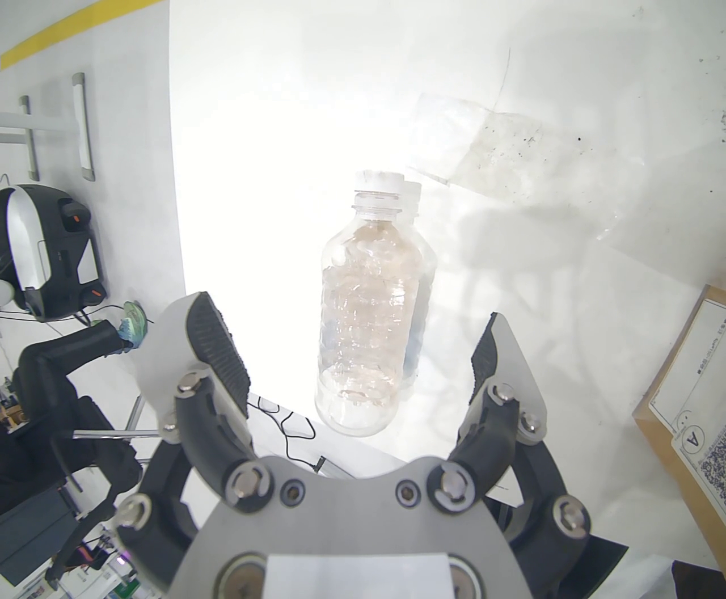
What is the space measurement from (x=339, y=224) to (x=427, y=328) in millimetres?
107

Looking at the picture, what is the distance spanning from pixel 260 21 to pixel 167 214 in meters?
1.20

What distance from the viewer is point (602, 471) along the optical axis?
192mm

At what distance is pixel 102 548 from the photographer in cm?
362.9

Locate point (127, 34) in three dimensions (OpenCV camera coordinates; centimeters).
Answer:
(-89.5, -105.7, 93.5)

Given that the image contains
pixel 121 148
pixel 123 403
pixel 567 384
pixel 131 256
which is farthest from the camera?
pixel 123 403

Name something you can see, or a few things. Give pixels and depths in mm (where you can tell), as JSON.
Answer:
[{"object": "white table", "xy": [283, 113], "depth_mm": 203}, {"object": "clear plastic bottle", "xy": [368, 295]}]

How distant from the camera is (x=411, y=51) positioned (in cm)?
16.0

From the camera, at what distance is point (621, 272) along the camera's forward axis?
0.502ft

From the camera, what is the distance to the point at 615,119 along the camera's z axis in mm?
133

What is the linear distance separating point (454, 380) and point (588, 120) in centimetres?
18.7

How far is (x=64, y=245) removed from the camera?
1.29 meters

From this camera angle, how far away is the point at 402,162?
183mm

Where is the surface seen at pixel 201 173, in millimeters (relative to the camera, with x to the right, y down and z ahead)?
(-145, -123, 251)

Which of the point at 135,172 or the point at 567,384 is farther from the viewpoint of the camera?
the point at 135,172

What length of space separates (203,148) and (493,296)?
277 mm

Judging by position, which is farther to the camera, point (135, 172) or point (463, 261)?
point (135, 172)

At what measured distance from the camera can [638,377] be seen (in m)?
0.17
